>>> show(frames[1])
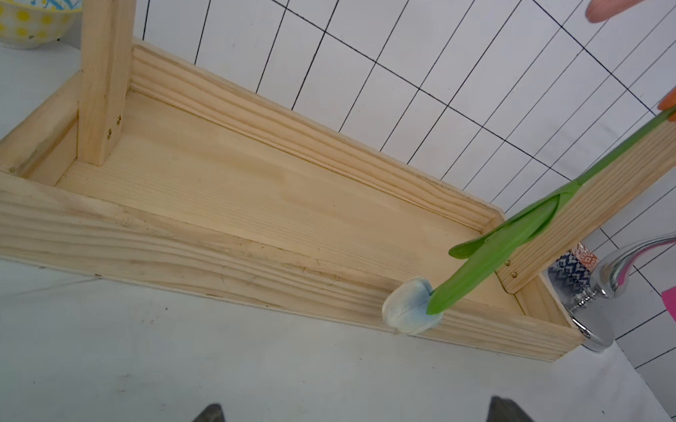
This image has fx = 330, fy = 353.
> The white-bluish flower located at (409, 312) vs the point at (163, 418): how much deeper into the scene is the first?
56 millimeters
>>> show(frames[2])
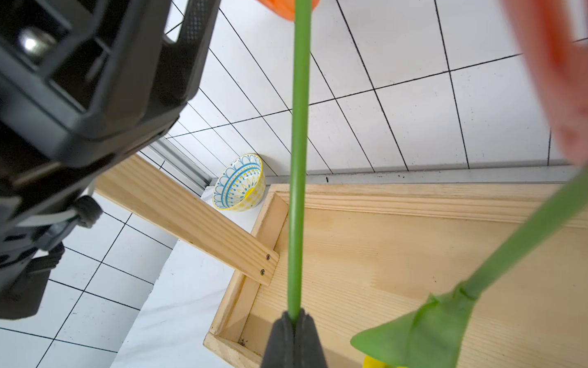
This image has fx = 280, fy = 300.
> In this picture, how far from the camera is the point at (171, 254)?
643 millimeters
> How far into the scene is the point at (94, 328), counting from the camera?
576 millimeters
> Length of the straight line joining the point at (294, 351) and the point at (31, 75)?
90 millimeters
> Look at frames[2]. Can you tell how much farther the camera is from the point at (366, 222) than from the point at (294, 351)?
309 millimeters
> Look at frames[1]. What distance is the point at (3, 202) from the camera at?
185 millimeters
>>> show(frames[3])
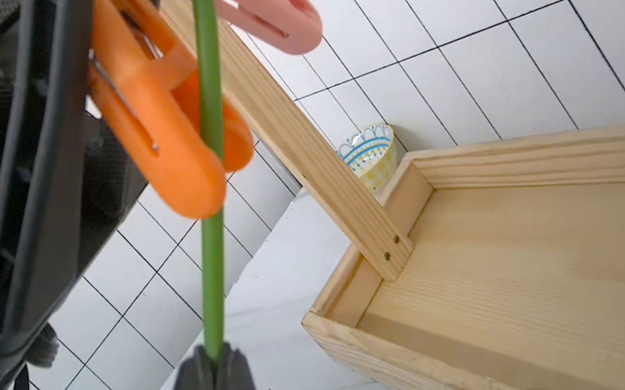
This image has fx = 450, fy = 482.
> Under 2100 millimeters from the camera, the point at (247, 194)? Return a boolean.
true
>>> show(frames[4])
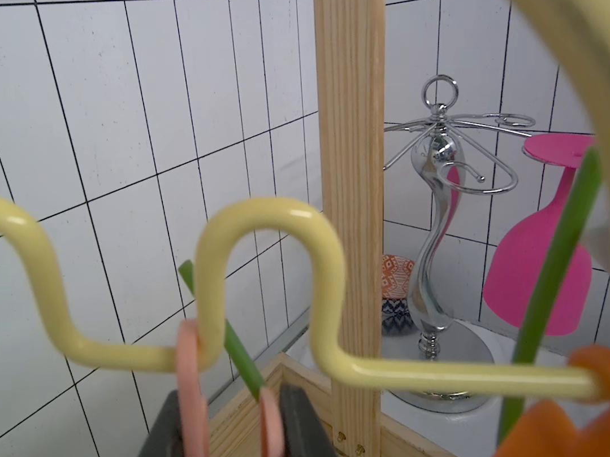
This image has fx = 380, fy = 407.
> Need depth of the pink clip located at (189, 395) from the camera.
75 millimeters
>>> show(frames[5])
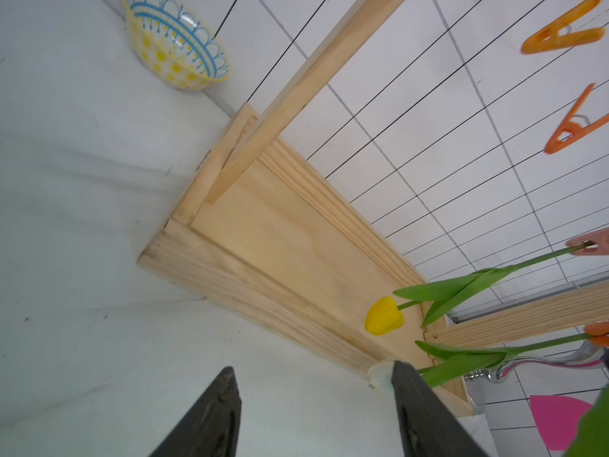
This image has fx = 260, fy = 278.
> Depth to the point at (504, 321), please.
452 millimeters
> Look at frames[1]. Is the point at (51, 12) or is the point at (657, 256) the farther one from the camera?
the point at (657, 256)
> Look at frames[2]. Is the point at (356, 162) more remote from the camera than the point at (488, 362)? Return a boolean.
true
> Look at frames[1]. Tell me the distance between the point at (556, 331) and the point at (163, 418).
388 millimeters
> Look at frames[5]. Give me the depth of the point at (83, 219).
195 millimeters
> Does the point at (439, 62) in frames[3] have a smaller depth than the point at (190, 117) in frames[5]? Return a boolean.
false
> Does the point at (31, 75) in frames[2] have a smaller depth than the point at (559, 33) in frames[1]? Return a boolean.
true
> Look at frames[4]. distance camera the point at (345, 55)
259 millimeters
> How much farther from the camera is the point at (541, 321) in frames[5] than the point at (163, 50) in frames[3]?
336 millimeters
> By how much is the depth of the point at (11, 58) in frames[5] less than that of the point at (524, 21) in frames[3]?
270 millimeters
